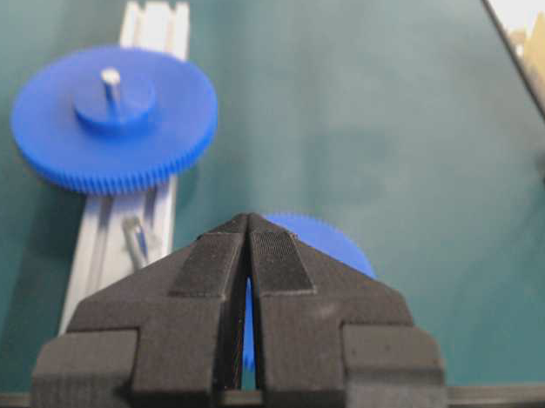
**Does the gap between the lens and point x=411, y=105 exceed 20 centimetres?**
Yes.

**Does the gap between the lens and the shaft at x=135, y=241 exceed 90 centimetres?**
No.

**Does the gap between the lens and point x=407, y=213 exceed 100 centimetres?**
No.

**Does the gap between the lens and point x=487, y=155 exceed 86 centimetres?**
No.

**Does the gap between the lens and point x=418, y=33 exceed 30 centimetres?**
Yes.

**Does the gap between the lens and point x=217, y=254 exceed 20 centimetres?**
No.

